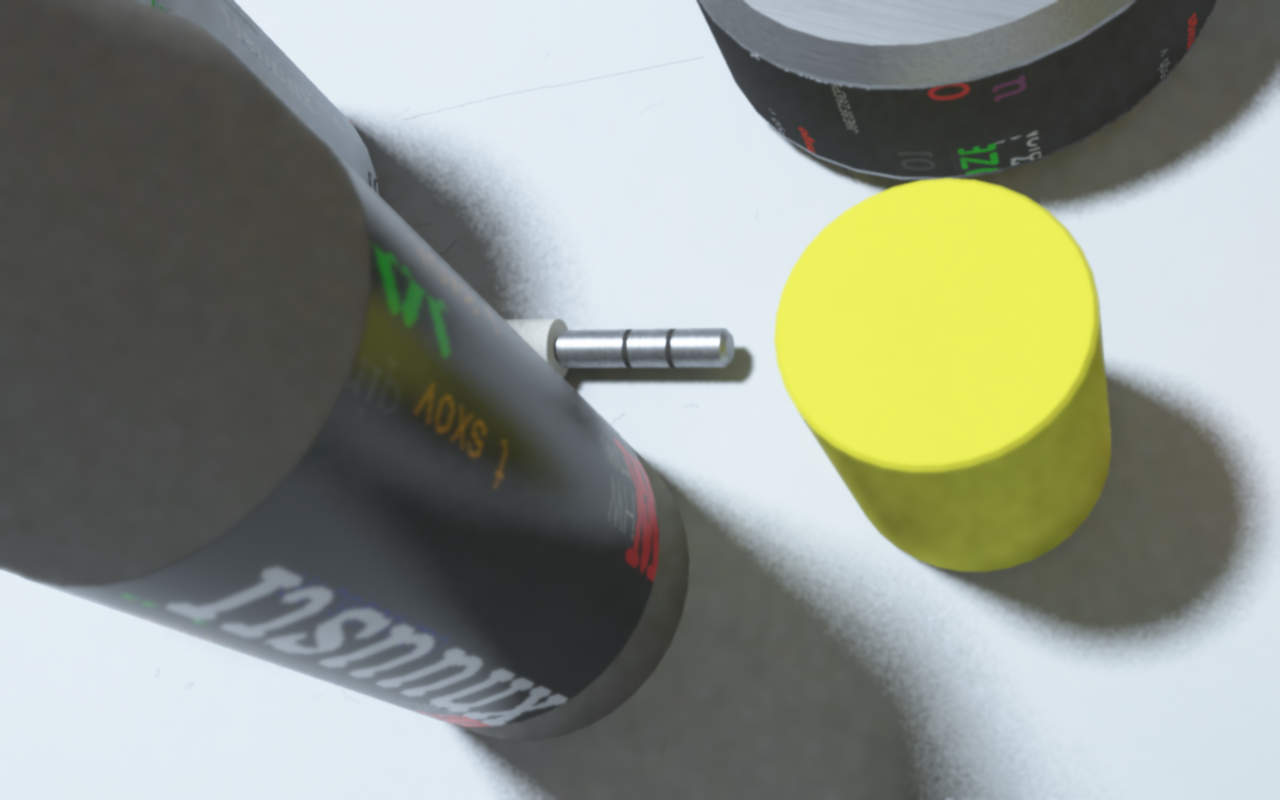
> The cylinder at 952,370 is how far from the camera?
16.0 cm.
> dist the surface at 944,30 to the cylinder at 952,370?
5.8 cm.
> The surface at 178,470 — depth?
11.2 cm.
